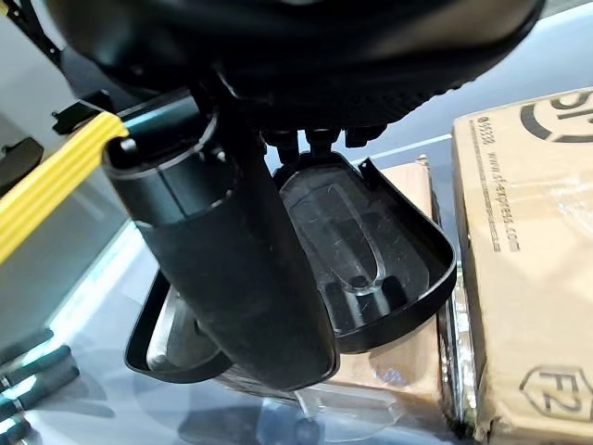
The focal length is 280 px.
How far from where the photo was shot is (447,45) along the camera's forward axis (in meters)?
0.05

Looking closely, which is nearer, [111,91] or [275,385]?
[111,91]

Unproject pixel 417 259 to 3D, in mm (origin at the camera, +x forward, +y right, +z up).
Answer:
(226, 97, -23)

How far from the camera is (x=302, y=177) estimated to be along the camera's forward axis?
14.70 inches

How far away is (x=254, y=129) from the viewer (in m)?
0.07

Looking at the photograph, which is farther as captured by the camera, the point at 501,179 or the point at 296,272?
the point at 501,179

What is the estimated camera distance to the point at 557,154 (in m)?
0.22

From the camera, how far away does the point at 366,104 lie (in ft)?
0.22

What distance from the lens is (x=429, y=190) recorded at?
316 mm

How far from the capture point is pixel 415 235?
0.795 ft

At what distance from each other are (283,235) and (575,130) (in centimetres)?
28.7

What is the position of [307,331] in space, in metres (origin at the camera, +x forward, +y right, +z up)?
(0.085, 0.003, -0.031)

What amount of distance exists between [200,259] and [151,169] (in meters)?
0.02

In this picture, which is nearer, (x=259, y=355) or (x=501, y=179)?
(x=259, y=355)

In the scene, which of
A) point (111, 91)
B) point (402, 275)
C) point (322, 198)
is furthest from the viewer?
point (322, 198)

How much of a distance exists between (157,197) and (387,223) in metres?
0.24

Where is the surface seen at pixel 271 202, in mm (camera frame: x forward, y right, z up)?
(71, -6, 7)

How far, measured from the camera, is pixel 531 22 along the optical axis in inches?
1.93

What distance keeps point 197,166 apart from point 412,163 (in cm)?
33.8

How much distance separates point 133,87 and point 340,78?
0.141 feet

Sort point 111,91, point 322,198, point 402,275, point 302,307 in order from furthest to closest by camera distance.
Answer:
1. point 322,198
2. point 402,275
3. point 302,307
4. point 111,91

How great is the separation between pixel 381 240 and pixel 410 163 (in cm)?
14.4

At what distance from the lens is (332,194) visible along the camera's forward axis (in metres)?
0.33
